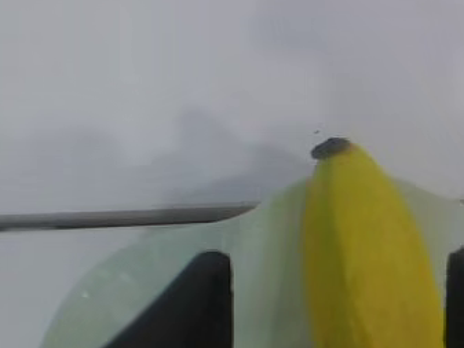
For horizontal centring in the image, the banana at (375, 307) has to move to the left.
The vertical direction in the image that takes the gripper toward the banana at (375, 307) is down.
